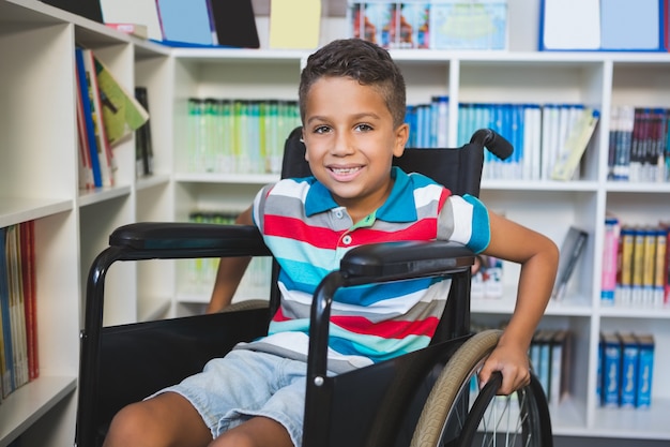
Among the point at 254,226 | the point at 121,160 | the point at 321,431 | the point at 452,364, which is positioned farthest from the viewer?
the point at 121,160

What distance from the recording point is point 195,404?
1.21 m

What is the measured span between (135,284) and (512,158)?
125 cm

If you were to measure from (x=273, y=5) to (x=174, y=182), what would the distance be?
0.65m

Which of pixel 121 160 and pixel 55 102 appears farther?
pixel 121 160

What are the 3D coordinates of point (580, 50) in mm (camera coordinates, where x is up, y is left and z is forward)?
(528, -753, 2443)

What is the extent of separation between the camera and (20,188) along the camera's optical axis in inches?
69.8

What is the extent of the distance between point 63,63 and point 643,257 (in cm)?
184

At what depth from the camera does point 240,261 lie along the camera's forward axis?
1.62 metres

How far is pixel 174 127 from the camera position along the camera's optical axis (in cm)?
259

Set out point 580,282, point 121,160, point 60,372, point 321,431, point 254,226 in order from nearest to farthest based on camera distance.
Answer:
point 321,431 → point 254,226 → point 60,372 → point 121,160 → point 580,282

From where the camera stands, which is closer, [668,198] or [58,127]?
[58,127]

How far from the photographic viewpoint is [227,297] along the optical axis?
1.62 metres

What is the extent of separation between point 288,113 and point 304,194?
1.20 m

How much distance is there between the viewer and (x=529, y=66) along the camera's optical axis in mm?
2707

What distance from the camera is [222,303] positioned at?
162cm

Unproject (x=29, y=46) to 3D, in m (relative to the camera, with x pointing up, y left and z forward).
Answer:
(0.38, 0.66, 1.72)

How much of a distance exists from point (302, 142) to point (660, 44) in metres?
1.36

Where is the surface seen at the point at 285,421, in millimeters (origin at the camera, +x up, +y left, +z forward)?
(-284, 71, 1146)

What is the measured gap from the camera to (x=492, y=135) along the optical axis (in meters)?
1.55

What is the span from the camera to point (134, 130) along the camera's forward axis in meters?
2.19

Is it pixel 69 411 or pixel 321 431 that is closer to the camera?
pixel 321 431

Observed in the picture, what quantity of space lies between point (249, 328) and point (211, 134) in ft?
4.33
